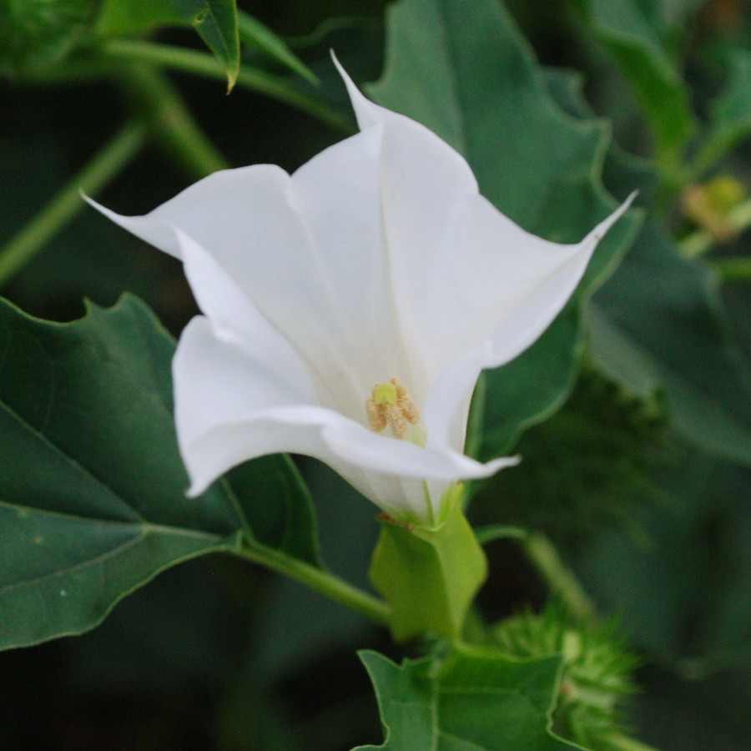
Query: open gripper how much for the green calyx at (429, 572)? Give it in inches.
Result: 0.6
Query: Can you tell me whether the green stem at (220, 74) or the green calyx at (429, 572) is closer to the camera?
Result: green calyx
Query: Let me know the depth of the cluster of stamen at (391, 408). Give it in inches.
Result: 7.3
